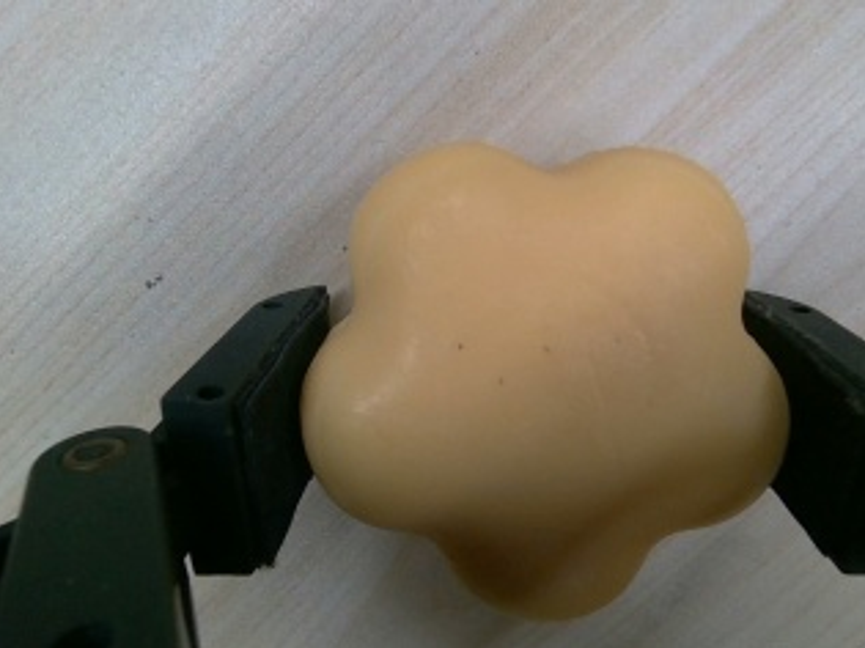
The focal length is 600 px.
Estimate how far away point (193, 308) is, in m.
0.10
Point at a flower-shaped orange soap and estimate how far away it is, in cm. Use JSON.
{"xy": [542, 377], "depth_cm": 6.4}
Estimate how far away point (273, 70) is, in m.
0.10
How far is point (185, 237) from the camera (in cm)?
9.8
